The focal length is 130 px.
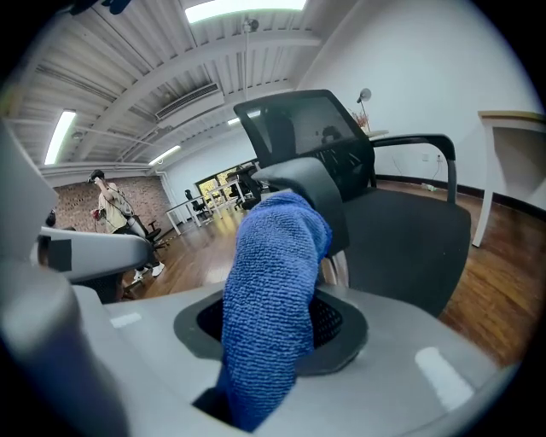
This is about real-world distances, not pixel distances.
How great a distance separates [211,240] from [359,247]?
2.054 m

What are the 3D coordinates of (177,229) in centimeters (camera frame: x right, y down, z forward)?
(-255.6, 38.0, 308.8)

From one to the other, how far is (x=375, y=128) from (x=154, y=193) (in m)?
6.522

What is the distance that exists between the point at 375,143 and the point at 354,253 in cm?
48.8

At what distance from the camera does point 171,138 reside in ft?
10.311

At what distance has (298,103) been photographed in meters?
0.442

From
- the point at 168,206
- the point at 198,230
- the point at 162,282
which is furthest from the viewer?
the point at 168,206

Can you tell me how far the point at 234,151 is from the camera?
4561 millimetres

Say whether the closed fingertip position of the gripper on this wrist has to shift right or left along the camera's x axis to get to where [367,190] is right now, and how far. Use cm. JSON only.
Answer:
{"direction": "right", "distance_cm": 42.5}

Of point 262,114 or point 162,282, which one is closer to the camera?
point 262,114

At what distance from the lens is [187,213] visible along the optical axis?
15.950 feet

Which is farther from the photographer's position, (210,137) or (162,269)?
(210,137)

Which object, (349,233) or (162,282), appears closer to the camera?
(349,233)

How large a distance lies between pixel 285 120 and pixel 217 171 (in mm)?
4996

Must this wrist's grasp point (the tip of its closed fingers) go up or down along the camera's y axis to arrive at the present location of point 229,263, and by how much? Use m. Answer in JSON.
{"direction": "down", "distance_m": 0.404}

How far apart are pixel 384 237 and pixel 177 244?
3.153 m

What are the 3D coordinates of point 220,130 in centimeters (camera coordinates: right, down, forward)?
(-171.5, -296.2, 383.8)

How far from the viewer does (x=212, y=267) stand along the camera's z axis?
1.171 meters

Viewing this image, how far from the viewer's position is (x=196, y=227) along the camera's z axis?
126.09 inches

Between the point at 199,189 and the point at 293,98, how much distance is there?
5.354 metres

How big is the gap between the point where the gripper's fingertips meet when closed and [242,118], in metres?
0.528

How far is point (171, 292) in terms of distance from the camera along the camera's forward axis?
0.942 m

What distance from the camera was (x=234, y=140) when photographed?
4.396 metres

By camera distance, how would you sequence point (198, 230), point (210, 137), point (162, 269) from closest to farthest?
point (162, 269)
point (198, 230)
point (210, 137)

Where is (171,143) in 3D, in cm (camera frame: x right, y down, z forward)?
(-340.5, -246.7, 344.7)

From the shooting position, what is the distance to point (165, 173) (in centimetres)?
426.6

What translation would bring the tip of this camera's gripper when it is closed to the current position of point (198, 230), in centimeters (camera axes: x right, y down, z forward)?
(-168.9, 31.5, 270.6)
